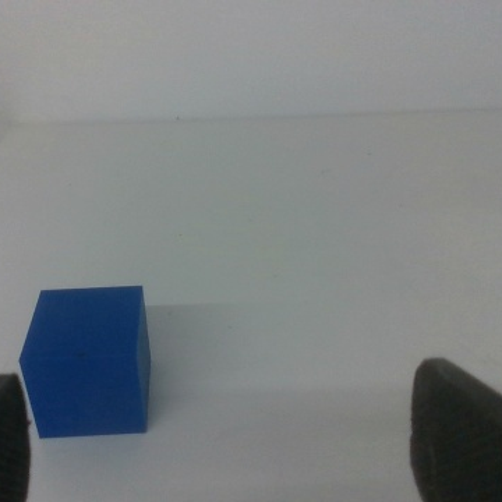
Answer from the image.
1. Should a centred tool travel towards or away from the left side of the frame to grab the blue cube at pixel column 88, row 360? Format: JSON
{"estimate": "towards"}
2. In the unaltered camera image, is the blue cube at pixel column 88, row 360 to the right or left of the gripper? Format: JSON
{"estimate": "left"}
